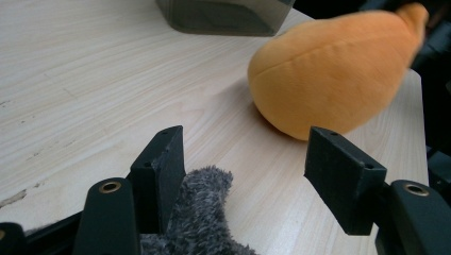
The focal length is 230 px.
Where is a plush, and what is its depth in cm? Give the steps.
Pixel: (333, 72)
Edges: (332, 18), (354, 128)
Apparent span = sqrt((354 - 332)**2 + (128 - 18)**2) = 112 px
Real span ~ 9.7 cm
Distance from the camera = focal length * real span / apparent span = 230 * 9.7 / 112 = 19.9 cm
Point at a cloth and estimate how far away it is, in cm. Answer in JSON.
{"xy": [205, 209], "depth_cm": 12.5}
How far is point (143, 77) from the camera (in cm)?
24.4
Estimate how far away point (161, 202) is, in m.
0.070
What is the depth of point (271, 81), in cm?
20.2
